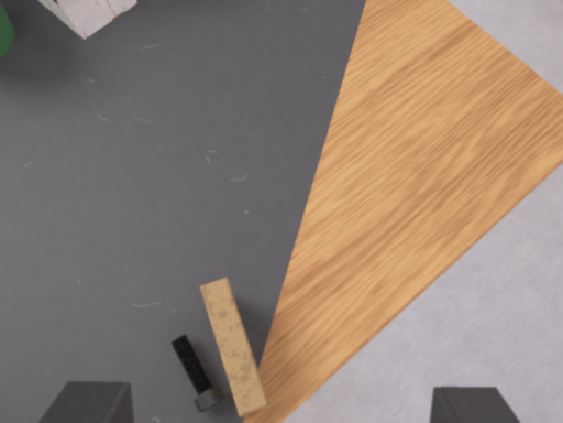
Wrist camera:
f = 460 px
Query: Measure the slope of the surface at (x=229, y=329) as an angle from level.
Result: ~0 degrees.
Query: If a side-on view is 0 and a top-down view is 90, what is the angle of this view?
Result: ~67 degrees.
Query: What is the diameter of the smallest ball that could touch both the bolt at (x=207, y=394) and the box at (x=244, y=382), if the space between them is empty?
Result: ~0.4 cm.
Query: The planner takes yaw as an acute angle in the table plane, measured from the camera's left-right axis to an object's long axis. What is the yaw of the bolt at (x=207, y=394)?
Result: ~58 degrees.
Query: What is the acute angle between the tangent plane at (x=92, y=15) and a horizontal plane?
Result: ~58 degrees.
